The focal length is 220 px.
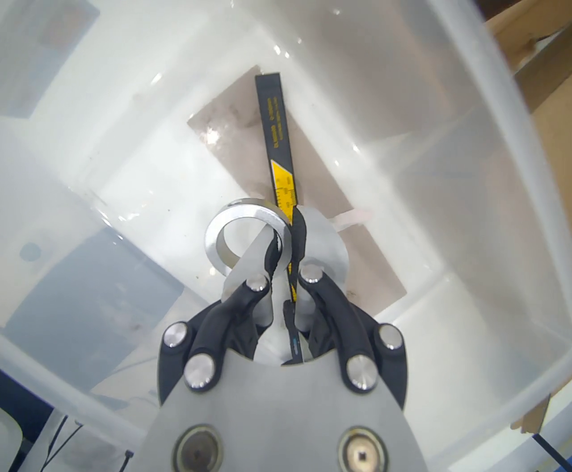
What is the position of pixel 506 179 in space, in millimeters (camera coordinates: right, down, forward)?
(82, -18, 74)

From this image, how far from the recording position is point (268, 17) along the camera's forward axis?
122 mm

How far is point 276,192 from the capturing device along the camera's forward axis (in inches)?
5.51

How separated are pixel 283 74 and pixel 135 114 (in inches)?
3.92

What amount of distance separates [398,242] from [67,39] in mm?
274

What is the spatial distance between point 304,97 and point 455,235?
13.6cm

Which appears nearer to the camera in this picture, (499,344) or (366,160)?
(366,160)

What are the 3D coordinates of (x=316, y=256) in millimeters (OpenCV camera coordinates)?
(14, 13, 97)

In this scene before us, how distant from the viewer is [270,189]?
0.15m

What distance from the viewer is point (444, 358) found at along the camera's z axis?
0.22 meters

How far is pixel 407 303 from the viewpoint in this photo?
19.2 centimetres

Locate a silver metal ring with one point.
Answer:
(232,222)

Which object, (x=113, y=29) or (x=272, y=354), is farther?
(x=272, y=354)

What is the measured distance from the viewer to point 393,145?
12.6 centimetres

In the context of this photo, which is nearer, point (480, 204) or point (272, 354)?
point (480, 204)

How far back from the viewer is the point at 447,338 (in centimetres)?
21.0

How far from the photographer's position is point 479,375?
0.765 feet

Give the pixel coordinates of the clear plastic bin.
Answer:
(483, 147)

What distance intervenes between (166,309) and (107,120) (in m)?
0.14
